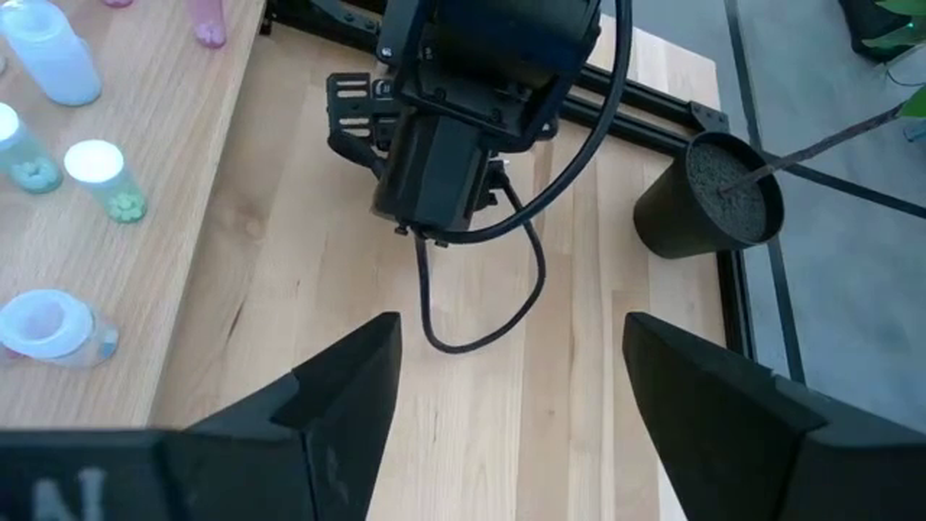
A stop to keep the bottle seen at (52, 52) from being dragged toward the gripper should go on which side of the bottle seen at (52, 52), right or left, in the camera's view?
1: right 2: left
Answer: 1
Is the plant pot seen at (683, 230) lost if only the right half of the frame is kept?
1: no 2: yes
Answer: 1
